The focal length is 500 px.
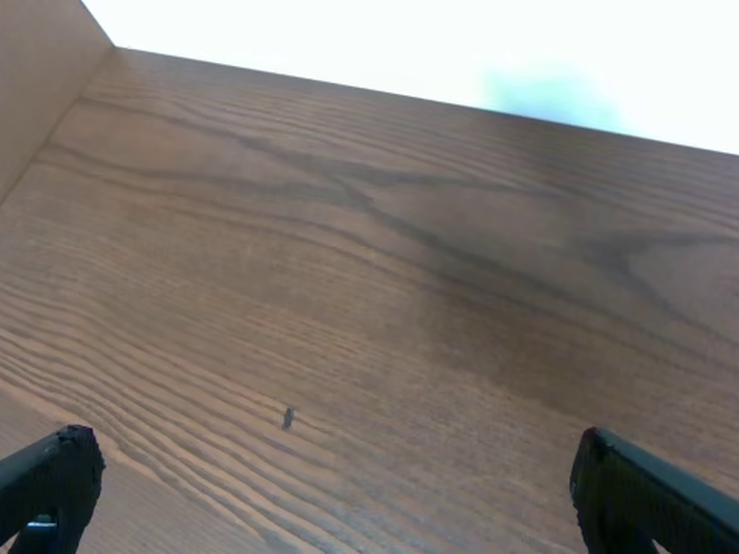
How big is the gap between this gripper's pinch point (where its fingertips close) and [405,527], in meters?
0.233

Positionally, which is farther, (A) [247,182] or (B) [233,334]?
(A) [247,182]

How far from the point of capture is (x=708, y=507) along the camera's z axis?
0.068m

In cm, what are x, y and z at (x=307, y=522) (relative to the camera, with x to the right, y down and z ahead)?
(-3.9, 15.1, 30.4)

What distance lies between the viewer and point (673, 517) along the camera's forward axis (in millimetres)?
67

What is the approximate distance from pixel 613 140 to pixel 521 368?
7.41 inches

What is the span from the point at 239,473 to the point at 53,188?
1.087 ft

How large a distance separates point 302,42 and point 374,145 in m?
0.110

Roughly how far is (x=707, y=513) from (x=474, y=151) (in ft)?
1.170

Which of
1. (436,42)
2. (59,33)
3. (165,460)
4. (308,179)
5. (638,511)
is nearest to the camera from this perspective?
(638,511)

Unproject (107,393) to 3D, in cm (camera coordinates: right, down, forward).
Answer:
(-19.7, 8.7, 35.8)

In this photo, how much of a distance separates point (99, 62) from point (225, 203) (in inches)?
10.14

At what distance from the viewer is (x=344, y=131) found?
1.393 feet

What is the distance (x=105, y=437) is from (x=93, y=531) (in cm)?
6.1

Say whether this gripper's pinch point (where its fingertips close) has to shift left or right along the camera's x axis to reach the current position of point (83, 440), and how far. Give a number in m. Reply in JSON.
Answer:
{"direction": "left", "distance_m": 0.045}

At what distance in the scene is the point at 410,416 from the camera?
1.055 feet

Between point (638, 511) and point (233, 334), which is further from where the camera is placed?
point (233, 334)

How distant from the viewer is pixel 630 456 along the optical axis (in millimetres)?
81

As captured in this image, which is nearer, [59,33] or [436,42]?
[436,42]

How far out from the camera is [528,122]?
0.400 m

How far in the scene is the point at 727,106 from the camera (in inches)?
13.14

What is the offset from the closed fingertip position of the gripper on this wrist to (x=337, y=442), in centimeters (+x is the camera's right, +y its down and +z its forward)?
(-1.2, 7.3, 22.6)

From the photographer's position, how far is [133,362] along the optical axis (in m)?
0.365

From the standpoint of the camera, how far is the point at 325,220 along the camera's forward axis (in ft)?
1.283

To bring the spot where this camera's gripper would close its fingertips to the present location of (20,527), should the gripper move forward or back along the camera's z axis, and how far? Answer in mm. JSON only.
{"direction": "back", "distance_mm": 22}

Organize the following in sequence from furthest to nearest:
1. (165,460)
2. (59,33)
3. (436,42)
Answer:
(59,33) > (436,42) > (165,460)

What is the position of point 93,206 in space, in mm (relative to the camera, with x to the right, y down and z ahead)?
(-252, -64, 435)
